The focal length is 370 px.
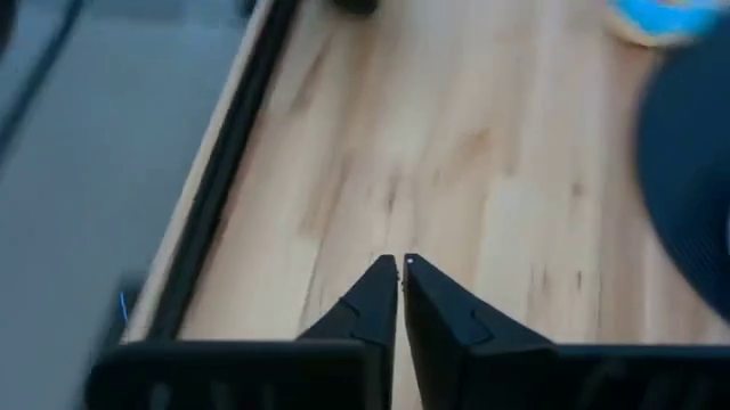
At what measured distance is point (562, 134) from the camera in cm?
33.5

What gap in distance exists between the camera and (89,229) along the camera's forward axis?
1.33 meters

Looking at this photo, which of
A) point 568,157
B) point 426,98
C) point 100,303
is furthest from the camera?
point 100,303

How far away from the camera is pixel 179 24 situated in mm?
1601

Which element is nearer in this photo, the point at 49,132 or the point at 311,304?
the point at 311,304

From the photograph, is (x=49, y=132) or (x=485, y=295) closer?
(x=485, y=295)

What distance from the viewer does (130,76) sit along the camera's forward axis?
153.5 centimetres

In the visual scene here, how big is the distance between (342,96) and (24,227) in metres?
1.59

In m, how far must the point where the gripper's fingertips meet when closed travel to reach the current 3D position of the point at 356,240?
0.21

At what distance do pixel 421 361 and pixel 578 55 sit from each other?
1.264 ft

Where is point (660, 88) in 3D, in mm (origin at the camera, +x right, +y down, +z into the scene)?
(270, -111, 337)

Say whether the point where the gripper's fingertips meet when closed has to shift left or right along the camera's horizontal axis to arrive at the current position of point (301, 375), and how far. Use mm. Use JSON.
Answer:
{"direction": "left", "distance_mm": 16}

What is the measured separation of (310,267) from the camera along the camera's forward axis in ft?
1.04

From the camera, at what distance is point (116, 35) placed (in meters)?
1.61

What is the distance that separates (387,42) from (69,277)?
1.44 metres

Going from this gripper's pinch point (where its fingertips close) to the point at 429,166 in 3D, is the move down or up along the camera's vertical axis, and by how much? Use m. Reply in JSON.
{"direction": "up", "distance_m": 0.057}

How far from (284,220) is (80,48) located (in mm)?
1887

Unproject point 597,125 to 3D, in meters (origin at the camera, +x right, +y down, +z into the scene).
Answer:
(0.210, -0.076, 0.335)

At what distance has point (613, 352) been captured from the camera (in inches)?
1.37

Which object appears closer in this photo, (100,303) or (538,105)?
(538,105)

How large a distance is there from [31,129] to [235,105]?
1.71 m

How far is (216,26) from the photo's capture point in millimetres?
1579

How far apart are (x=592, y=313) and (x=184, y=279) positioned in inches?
13.07

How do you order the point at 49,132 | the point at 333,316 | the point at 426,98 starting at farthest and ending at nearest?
the point at 49,132, the point at 426,98, the point at 333,316

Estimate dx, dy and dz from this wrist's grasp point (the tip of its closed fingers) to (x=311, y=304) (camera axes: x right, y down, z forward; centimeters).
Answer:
(-5.6, 6.0, 19.6)

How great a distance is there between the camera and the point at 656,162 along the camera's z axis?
0.32 m

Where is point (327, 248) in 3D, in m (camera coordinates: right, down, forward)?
(-0.034, 0.034, 0.320)
